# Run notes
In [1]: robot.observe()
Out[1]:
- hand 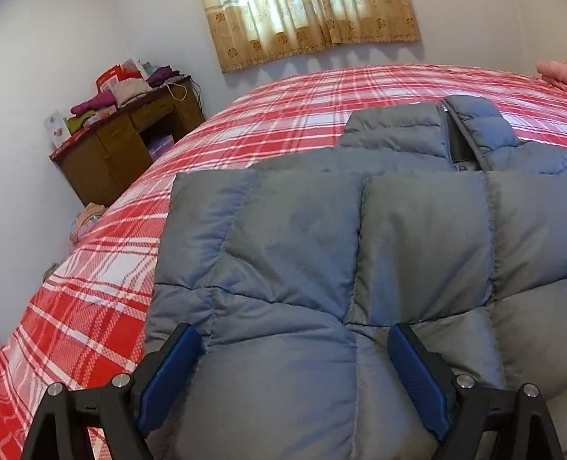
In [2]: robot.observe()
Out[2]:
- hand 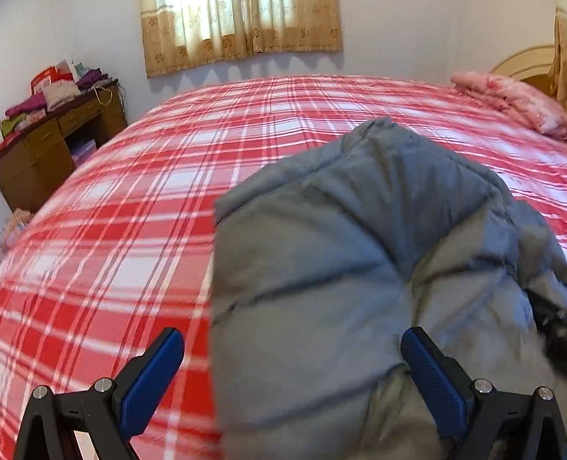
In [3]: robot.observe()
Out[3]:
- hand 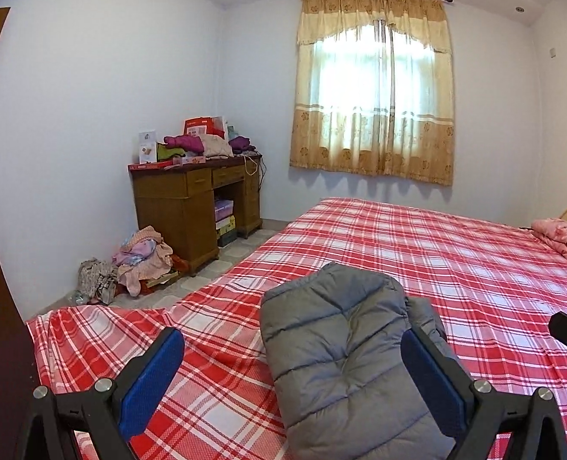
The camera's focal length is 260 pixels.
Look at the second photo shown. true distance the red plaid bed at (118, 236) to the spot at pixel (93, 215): 9 cm
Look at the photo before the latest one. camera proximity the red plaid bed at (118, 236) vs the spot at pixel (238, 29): The red plaid bed at (118, 236)
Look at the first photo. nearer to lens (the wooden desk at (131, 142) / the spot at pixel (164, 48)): The wooden desk at (131, 142)
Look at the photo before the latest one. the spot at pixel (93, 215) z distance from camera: 31 cm
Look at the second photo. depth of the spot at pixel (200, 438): 11 cm
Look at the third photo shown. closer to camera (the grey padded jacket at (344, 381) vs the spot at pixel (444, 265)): The grey padded jacket at (344, 381)
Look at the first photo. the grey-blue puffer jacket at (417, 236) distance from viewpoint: 11 cm
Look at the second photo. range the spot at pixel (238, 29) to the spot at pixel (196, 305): 200 cm
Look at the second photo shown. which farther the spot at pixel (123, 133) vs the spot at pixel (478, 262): The spot at pixel (123, 133)
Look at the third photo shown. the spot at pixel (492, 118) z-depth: 165 cm
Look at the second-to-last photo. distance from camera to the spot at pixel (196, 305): 19 cm
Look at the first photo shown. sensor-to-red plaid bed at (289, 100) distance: 59 cm
